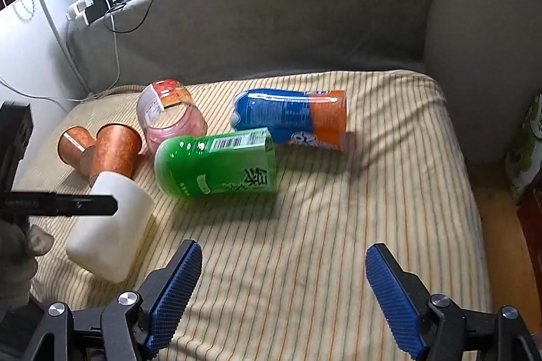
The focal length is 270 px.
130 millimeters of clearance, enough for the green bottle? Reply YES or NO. YES
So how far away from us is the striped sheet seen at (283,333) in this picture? about 180 millimeters
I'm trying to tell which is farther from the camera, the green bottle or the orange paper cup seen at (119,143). the orange paper cup
